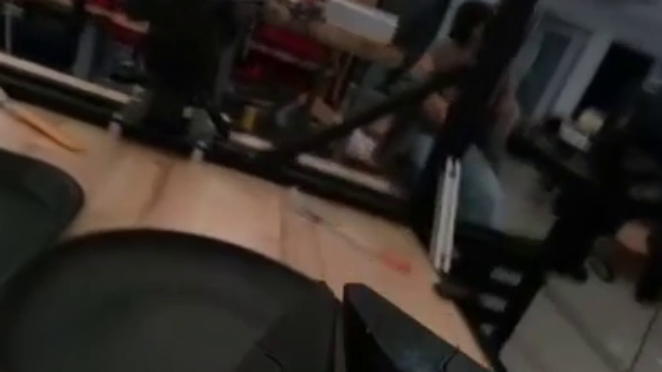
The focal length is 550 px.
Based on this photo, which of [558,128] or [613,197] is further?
[558,128]

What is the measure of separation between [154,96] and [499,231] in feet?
1.667

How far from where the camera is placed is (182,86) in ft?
2.224

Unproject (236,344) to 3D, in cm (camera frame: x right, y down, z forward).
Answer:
(-6.5, 10.8, 36.4)

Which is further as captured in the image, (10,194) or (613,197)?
(613,197)

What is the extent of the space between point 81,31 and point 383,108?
2.109 metres

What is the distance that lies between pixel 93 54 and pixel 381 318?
258.3 cm

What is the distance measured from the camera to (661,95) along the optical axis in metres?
0.728

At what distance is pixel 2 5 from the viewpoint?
2.399 metres

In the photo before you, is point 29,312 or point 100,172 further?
point 100,172

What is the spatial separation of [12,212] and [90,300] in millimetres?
133

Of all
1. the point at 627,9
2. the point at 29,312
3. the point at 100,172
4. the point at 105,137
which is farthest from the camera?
the point at 627,9

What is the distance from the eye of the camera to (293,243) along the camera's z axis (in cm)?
57.3

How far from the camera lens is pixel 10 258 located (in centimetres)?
36.0

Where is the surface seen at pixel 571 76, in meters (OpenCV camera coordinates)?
(2.089, -0.947, 4.943)

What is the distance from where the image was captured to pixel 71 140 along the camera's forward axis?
1.956 ft

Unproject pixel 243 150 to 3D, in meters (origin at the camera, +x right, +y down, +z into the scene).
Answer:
(-0.116, -0.046, 0.718)

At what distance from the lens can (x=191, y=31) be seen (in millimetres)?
636

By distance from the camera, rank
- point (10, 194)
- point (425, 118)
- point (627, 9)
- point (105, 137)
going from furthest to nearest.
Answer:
point (627, 9), point (425, 118), point (105, 137), point (10, 194)

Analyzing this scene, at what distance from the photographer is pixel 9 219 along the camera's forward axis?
15.91 inches

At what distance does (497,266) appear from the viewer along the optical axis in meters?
0.772

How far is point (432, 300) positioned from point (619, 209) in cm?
33.8

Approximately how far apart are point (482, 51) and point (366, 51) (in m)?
1.573
